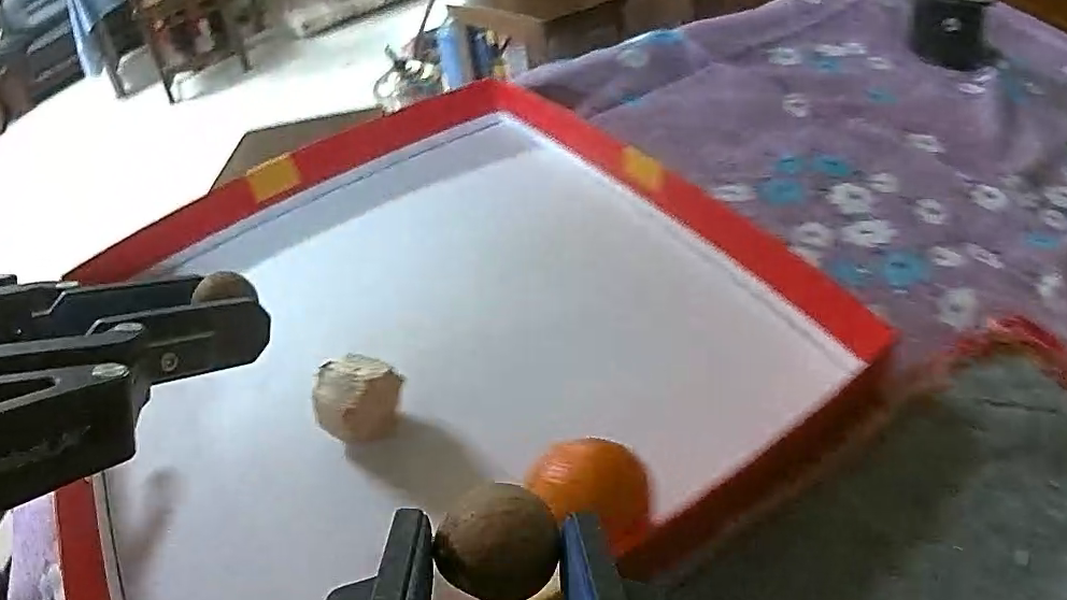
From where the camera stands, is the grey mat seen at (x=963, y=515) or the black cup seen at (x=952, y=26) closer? The grey mat
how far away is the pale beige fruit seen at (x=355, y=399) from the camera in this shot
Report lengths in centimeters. 19.9 centimeters
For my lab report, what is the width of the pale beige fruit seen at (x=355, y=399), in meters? 0.028 meters
